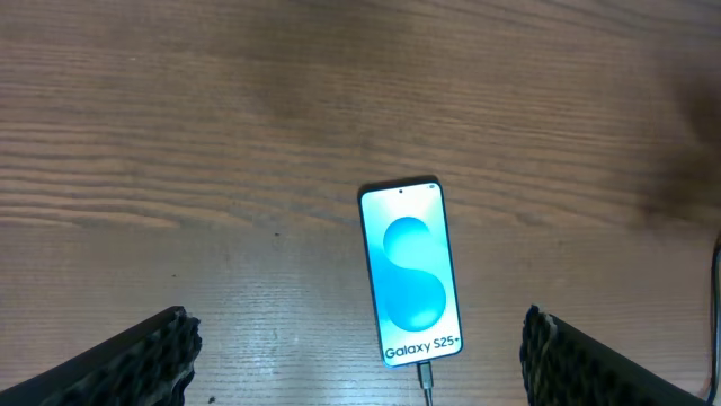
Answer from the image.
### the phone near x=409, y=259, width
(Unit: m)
0.074 m

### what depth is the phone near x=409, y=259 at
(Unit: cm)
32.0 cm

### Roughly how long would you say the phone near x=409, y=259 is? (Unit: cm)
16.2 cm

